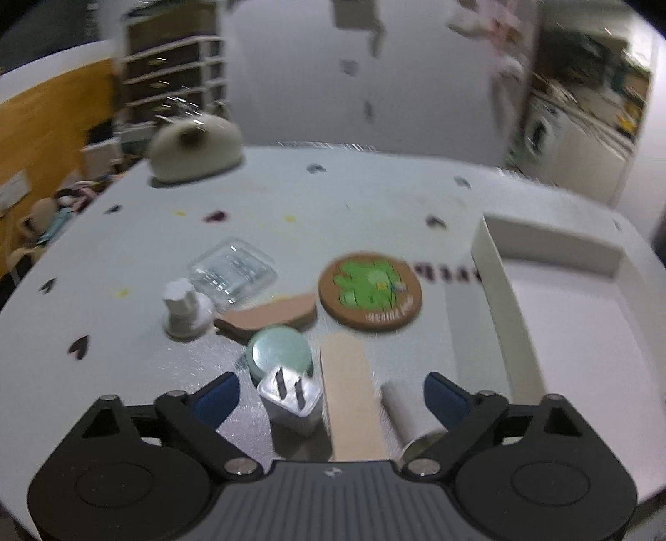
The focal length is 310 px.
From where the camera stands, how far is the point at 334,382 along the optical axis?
0.707 feet

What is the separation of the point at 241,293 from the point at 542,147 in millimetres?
2974

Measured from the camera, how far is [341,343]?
239 millimetres

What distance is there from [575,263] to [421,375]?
0.987 ft

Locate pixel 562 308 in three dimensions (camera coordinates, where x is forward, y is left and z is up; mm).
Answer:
(283, -262, -5)

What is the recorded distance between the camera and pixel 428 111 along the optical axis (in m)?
0.947

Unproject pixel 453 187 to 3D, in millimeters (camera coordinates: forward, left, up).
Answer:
(464, -202, 195)

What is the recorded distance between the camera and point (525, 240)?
0.321m

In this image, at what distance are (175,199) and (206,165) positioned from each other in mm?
82

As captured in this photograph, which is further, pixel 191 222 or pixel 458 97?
pixel 458 97

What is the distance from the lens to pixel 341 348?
236mm

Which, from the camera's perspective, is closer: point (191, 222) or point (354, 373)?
point (354, 373)

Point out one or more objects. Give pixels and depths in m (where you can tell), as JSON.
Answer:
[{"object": "cream tape dispenser", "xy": [196, 146], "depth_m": 0.420}, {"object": "round pale-green tin", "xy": [281, 352], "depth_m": 0.231}, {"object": "white plug adapter", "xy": [291, 402], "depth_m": 0.168}, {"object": "white cylinder", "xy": [410, 420], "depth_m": 0.192}, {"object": "flat wooden stick", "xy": [352, 400], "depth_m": 0.206}, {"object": "clear plastic box", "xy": [233, 271]}]

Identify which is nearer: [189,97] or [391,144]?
[189,97]

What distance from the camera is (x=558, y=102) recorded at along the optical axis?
1.687 meters

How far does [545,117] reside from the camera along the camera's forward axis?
191.1 centimetres

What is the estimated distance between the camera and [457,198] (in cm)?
43.8

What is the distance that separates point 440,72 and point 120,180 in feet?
3.437
